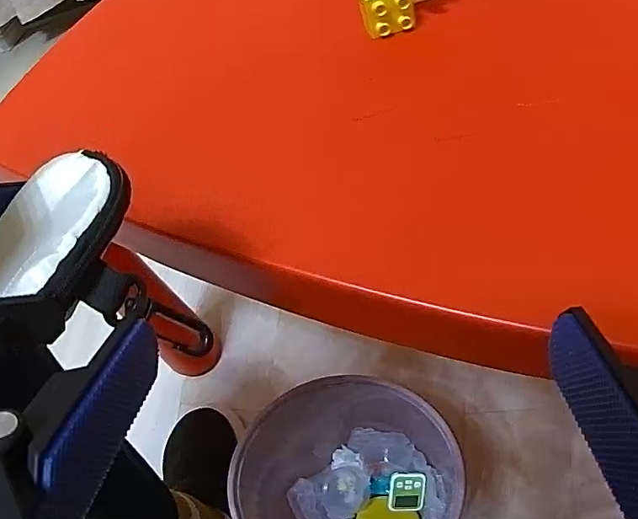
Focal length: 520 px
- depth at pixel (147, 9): 43.1 cm
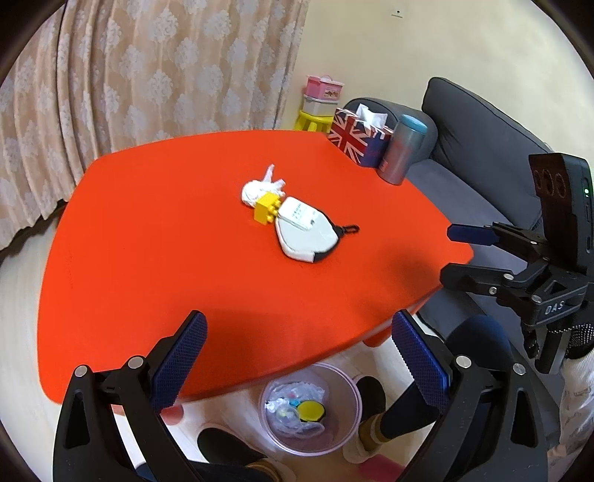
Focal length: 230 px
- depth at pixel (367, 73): 117.5 cm
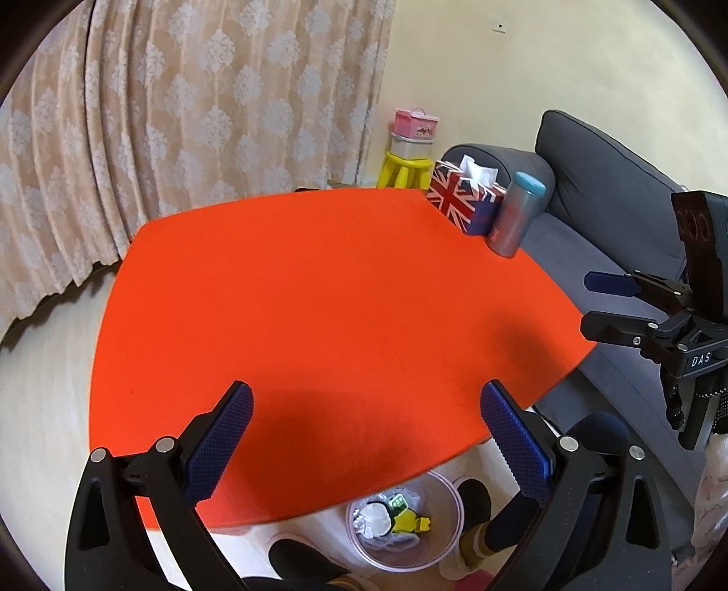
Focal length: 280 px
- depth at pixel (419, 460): 21.8 cm
